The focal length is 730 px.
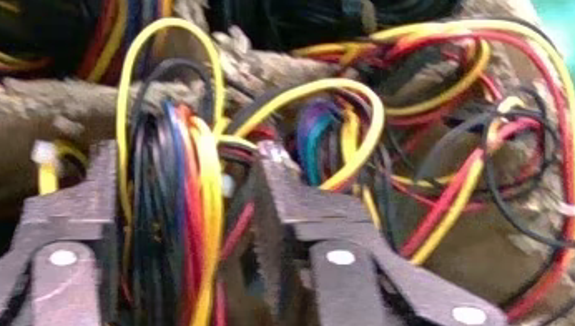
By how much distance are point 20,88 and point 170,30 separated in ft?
0.13

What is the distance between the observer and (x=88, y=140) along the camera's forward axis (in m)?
0.19

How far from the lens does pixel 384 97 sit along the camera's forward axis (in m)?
0.23

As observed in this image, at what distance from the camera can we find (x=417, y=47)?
0.719 feet

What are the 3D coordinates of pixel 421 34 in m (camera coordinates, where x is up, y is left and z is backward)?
(0.037, -0.036, -0.217)

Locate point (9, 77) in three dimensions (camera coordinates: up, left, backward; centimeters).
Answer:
(2.7, 8.6, -21.3)

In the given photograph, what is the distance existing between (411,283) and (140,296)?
8.2 cm

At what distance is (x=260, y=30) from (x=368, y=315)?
162 mm

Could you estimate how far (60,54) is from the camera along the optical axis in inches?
8.85

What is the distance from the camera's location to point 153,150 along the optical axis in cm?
16.3

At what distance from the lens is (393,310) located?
0.341 ft

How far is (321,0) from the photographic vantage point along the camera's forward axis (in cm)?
25.1

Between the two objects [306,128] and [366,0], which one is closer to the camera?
[306,128]

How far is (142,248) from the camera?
164 millimetres

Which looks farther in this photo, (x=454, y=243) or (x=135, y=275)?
(x=454, y=243)

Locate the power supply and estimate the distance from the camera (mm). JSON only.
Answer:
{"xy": [170, 232], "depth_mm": 161}

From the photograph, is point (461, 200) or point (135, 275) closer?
point (135, 275)

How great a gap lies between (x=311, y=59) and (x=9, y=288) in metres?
0.14
